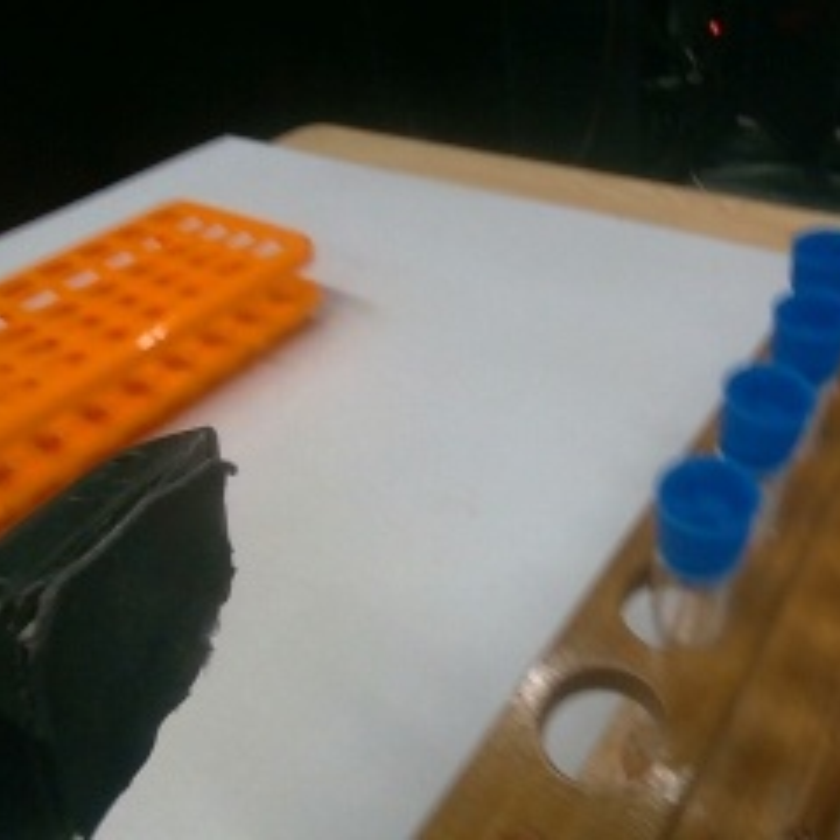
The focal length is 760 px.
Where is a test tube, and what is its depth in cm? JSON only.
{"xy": [705, 488], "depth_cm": 12.5}
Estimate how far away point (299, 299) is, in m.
0.400
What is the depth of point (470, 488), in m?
0.306
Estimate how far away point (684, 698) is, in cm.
13.7
